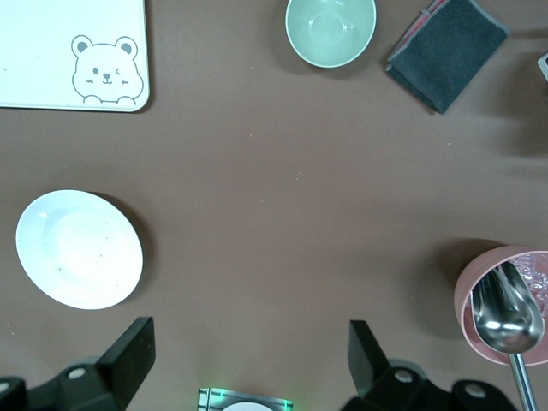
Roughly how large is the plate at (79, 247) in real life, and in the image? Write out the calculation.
Real span ≈ 22.5 cm
Edge pixels: (32, 202), (126, 296)
Apparent span = √((126 - 32)² + (296 - 202)²) = 133 px
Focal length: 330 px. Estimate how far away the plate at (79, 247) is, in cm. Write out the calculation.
Depth = focal length · real span / apparent span = 330 · 22.5 / 133 = 55.8 cm
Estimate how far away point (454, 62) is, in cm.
47.7
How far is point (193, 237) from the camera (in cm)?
58.7
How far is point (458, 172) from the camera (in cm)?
53.1
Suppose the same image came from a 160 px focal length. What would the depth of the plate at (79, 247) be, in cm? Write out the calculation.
Depth = focal length · real span / apparent span = 160 · 22.5 / 133 = 27.1 cm
